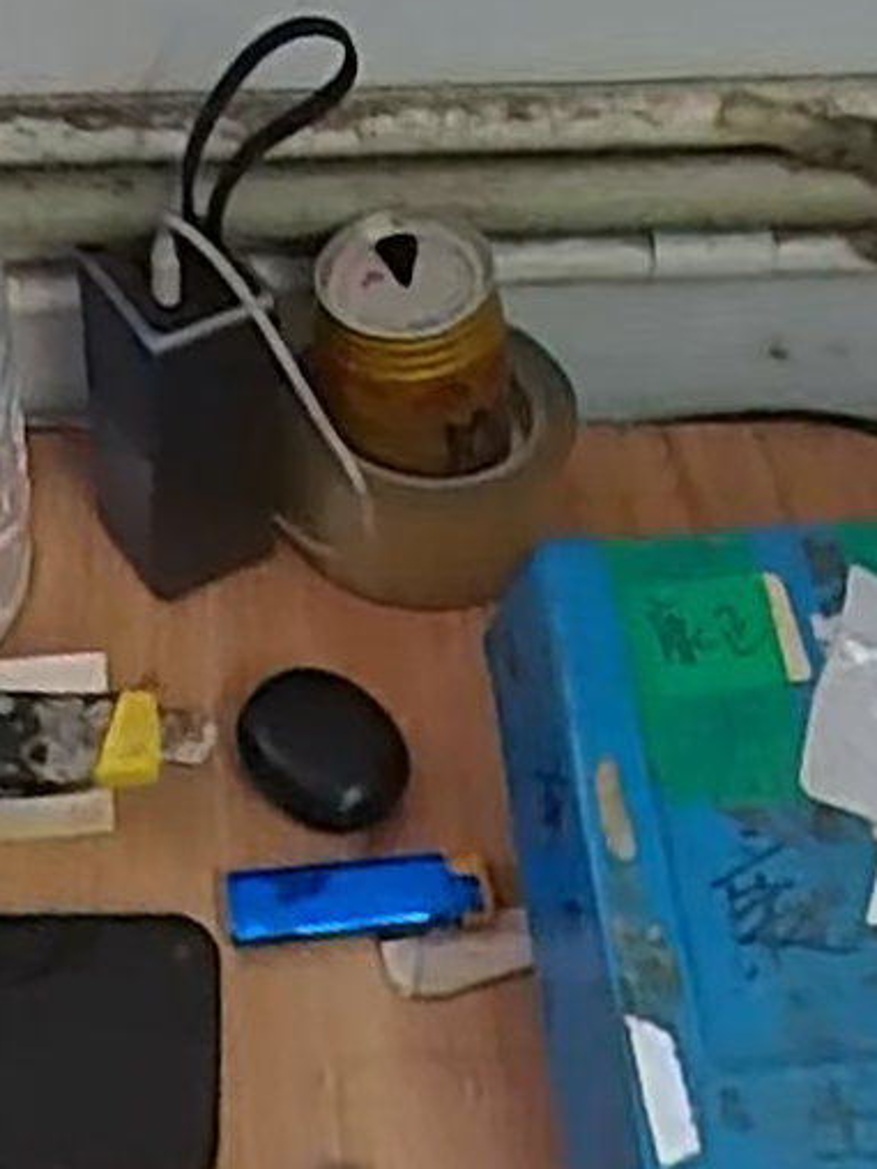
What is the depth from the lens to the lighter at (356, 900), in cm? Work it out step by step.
Edges: (222, 914), (490, 889)
True span across the line of sight ~ 8.3 cm
Span in pixels = sqrt((490 - 222)**2 + (914 - 889)**2) = 269 px
Focal length ~ 1760 px
Depth = focal length * true span / span in pixels = 1760 * 8.3 / 269 = 54.3 cm
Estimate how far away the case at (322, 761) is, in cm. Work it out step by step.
Edges: (235, 751), (409, 751)
True span across the line of sight ~ 5.6 cm
Span in pixels = 409 - 235 = 174 px
Depth = focal length * true span / span in pixels = 1760 * 5.6 / 174 = 56.6 cm
